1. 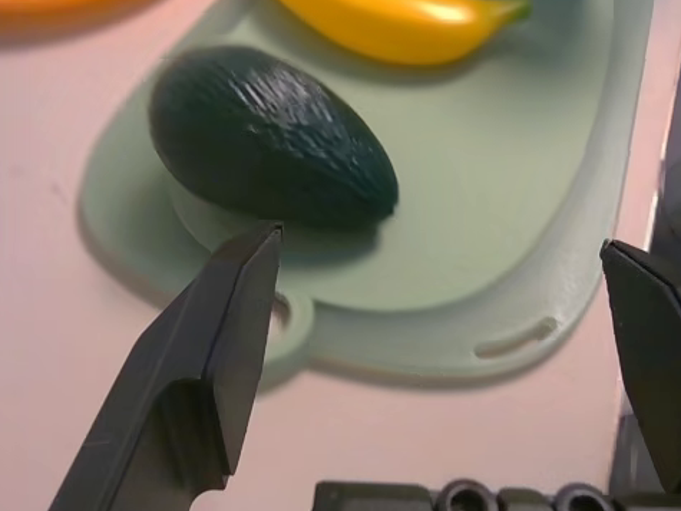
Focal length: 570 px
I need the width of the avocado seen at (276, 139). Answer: About 5.2 cm
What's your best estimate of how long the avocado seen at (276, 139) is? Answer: About 9.1 cm
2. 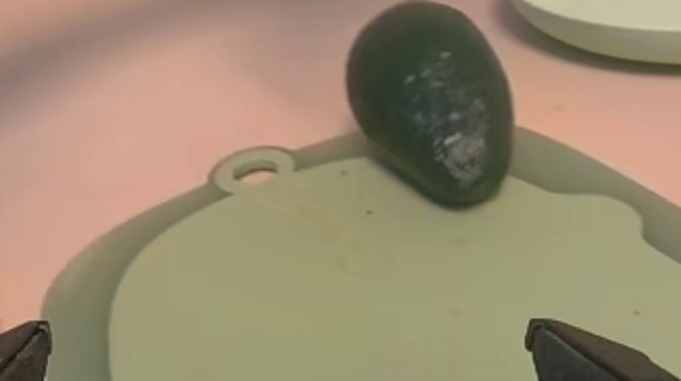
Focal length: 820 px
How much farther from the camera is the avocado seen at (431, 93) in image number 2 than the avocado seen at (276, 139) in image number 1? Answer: 12.8 cm
